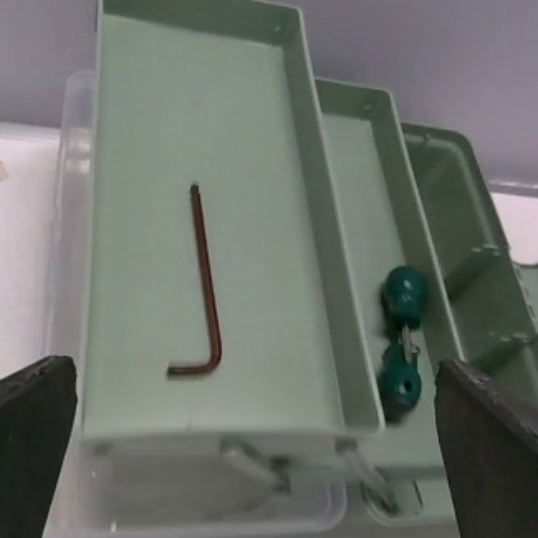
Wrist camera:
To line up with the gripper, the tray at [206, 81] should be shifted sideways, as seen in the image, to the right.
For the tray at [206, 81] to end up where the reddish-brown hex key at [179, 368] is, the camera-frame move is 1 millimetre to the left, 215 millimetres down and 137 millimetres back.
